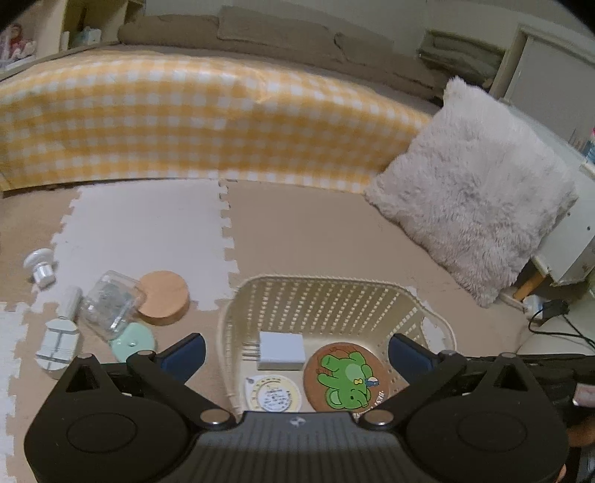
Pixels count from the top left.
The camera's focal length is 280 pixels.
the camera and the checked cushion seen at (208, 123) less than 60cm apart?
yes
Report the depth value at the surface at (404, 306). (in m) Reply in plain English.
Measured from the camera, the surface at (404, 306) is 0.280m away.
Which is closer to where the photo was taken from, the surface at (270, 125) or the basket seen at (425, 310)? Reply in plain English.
Between the surface at (270, 125) and the basket seen at (425, 310), the one that comes first in depth is the basket seen at (425, 310).
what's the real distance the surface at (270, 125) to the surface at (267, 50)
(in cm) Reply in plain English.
Taking depth into account, the surface at (270, 125) and the surface at (267, 50) are 113.0cm apart.
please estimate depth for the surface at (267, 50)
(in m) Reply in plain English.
Measured from the camera, the surface at (267, 50) is 1.109m away.
